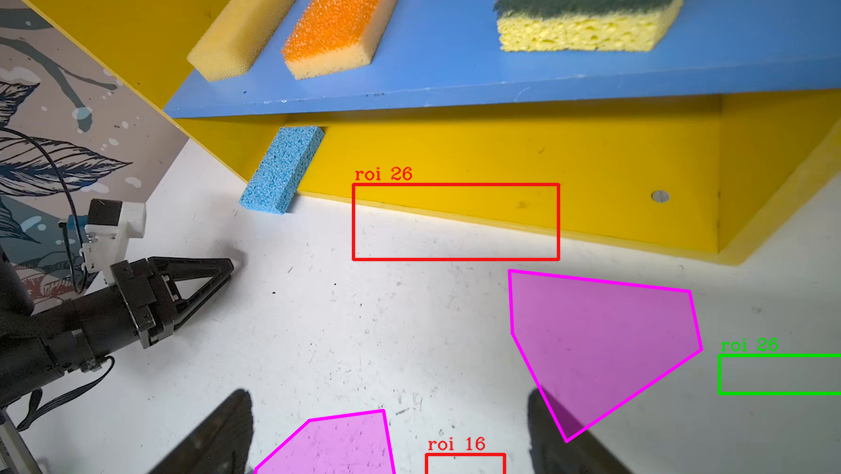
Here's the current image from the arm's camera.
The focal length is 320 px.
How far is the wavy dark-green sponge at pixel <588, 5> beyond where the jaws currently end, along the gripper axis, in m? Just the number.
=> 0.086
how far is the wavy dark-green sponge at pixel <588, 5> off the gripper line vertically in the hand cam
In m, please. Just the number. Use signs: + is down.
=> -0.104
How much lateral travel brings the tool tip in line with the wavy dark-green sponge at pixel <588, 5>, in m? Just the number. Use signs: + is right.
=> 0.078
